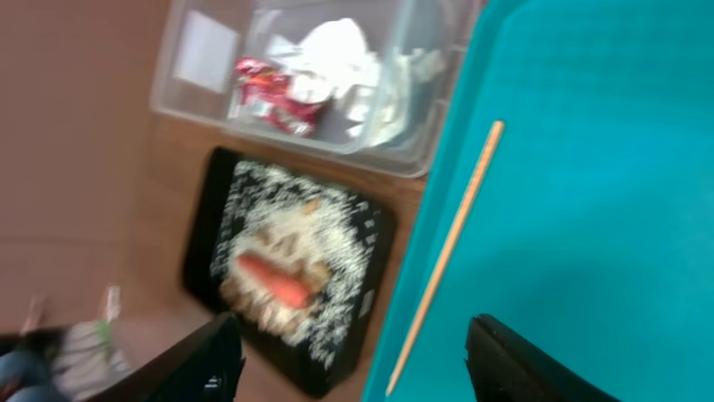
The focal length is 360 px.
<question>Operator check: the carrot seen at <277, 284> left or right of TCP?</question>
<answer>left</answer>
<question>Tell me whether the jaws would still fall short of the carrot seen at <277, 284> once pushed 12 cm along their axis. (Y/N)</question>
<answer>Y.</answer>
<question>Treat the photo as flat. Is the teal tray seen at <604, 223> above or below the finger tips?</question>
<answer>Above.</answer>
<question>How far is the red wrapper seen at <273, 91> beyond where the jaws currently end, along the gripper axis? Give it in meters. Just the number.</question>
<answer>0.336</answer>
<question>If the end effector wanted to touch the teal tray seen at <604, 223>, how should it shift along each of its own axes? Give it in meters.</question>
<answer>right by 0.162 / down by 0.040 / forward by 0.135</answer>
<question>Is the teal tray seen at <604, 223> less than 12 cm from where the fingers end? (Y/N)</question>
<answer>N.</answer>
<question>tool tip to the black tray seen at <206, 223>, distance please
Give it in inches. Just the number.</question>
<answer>16.8</answer>
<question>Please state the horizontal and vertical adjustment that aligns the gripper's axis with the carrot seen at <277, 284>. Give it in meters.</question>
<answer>left by 0.079 / down by 0.160</answer>
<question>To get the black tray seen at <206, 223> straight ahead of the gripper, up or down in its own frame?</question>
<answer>down</answer>
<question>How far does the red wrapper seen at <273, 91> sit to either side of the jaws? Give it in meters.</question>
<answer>left by 0.089</answer>
